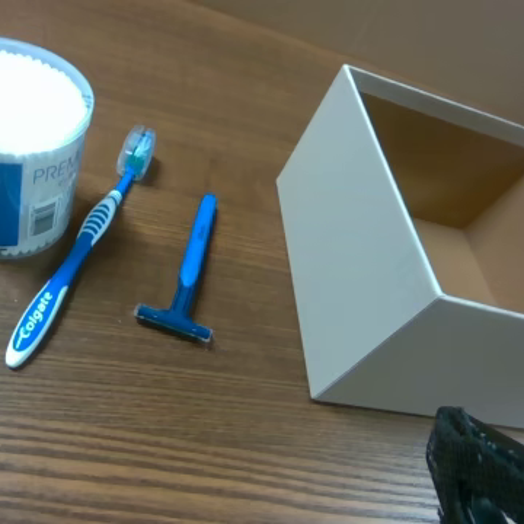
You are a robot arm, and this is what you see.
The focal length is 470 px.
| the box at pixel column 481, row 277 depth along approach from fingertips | 27 centimeters |
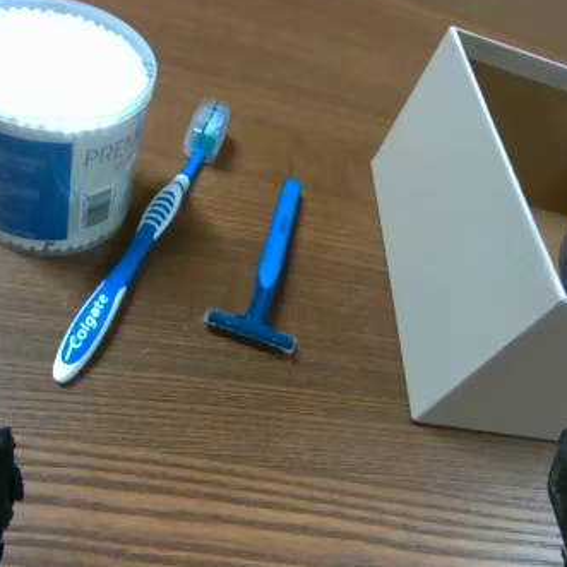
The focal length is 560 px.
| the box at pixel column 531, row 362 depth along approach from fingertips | 10 centimeters |
